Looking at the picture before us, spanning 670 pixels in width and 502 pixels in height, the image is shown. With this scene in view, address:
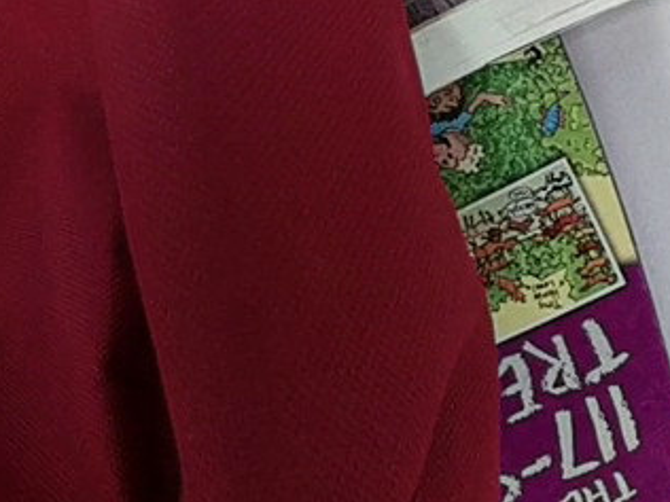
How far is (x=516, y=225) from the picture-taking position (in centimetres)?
19.4

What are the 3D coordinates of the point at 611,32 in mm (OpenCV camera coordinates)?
(88, -68, 212)

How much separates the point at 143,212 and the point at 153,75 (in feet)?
0.074

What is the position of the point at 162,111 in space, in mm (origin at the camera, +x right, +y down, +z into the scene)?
(-27, -22, 109)

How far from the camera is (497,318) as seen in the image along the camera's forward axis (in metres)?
0.193

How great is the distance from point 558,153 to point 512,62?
31mm

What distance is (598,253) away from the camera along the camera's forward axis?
0.606 ft

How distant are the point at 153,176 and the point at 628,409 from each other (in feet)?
0.438

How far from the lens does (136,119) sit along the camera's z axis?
11.1 cm

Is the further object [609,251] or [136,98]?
[609,251]

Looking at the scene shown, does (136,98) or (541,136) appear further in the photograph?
(541,136)

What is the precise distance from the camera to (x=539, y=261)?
0.191 metres

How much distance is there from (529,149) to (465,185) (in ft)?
0.067

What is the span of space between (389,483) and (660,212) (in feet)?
0.500

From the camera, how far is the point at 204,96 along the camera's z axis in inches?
4.27

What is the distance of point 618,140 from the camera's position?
0.208 metres

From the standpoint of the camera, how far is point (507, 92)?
200mm

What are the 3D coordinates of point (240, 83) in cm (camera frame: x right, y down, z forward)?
(-1.4, -2.6, 11.0)

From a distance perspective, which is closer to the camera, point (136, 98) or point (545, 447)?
point (136, 98)

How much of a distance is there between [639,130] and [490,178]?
0.170 ft

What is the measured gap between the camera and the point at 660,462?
0.170 meters
